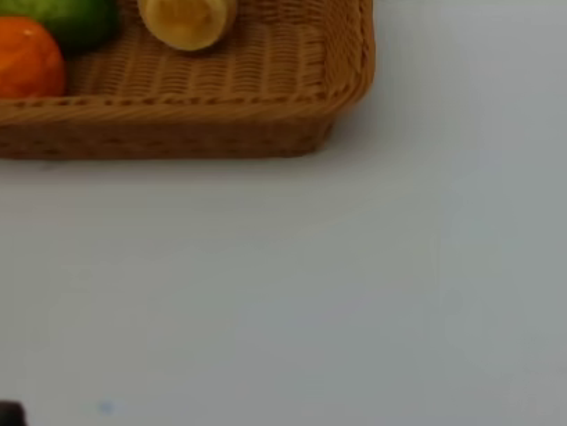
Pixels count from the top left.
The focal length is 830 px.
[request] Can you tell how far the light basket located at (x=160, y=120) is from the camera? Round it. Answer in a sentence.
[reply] Looking through the camera, the light basket located at (x=160, y=120) is about 50 cm away.
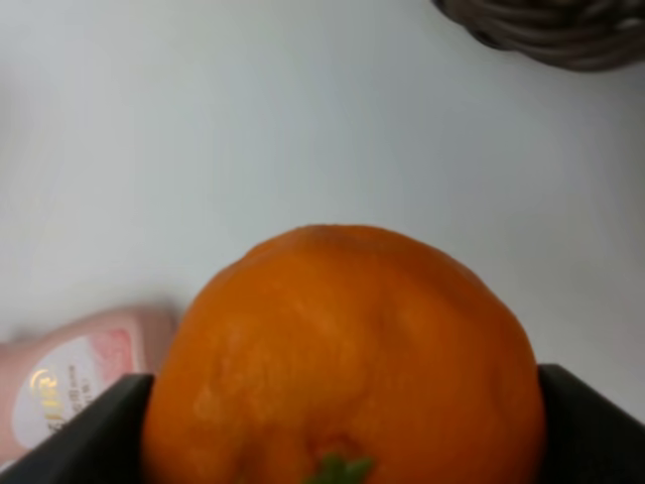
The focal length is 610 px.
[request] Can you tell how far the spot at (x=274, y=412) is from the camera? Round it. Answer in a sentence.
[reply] Looking through the camera, the spot at (x=274, y=412) is about 9 cm away.
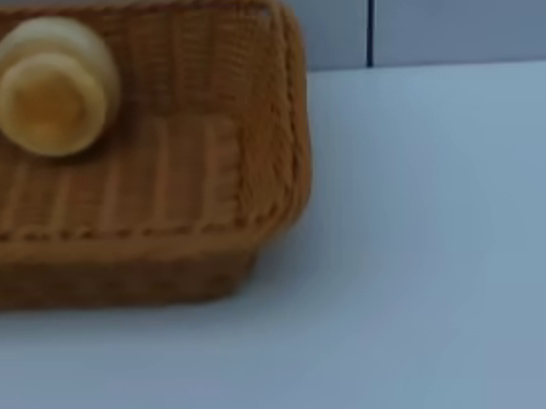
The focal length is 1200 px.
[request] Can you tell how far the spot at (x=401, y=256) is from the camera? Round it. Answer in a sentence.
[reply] Looking through the camera, the spot at (x=401, y=256) is about 59 cm away.
